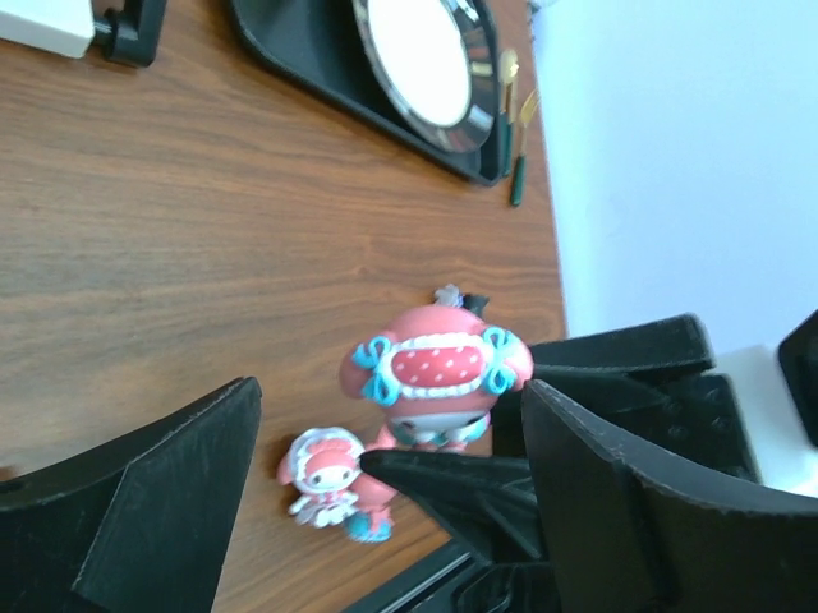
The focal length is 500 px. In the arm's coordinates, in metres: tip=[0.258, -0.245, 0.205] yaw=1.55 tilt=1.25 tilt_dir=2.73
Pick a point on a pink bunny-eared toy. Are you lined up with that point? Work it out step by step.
Pink bunny-eared toy: pixel (320, 465)
Spot straight below the gripper: (389, 392)
Offset right in the image: about 0.106 m (as if seen from straight overhead; perspective puts the point's pixel left of the landing spot)
Offset up in the image: about -0.035 m
Image right, in the arm's axes = (cos(yaw), sin(yaw)) = (cos(1.55), sin(1.55)) = (0.021, 1.000)
Image up, in the arm's axes = (-sin(yaw), cos(yaw)) = (-1.000, 0.021)
Move = offset right * image right + offset up * image up = 0.106 * (0.021, 1.000) + (-0.035) * (-1.000, 0.021) = (0.037, 0.105) m
Goal = tip + move = (0.258, -0.245) + (0.037, 0.105) = (0.295, -0.140) m
Length of the move = sqrt(0.037^2 + 0.105^2) = 0.111 m
Lined up (within 0.02 m)? 0.111 >= 0.02, so no
